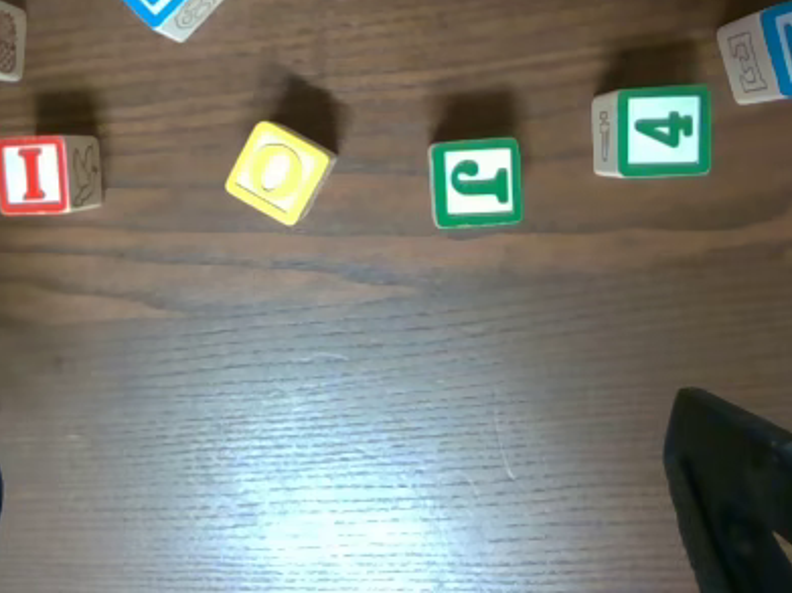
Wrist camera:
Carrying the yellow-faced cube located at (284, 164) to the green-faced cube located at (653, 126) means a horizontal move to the right in the frame.
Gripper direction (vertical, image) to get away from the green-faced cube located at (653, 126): down.
